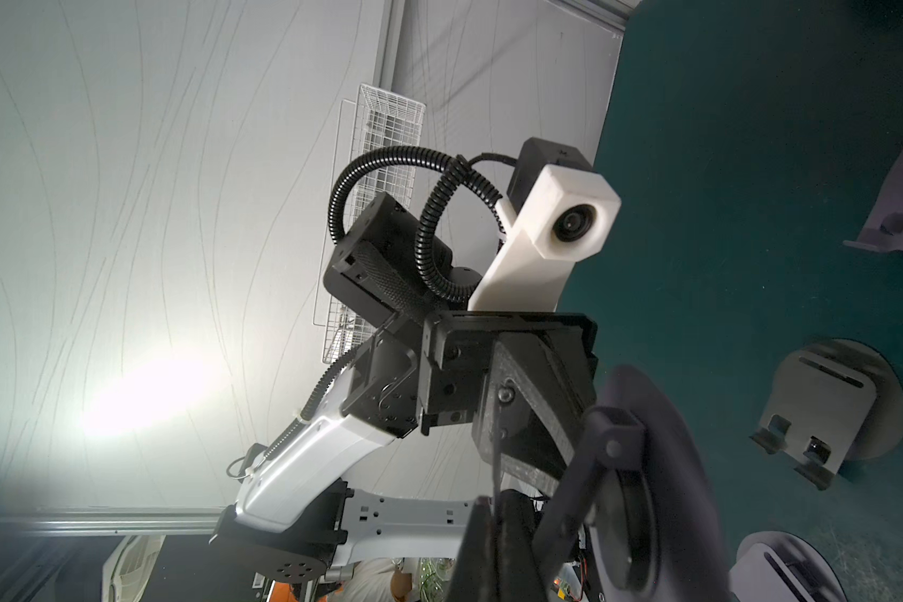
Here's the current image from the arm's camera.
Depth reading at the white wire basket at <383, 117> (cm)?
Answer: 57.0 centimetres
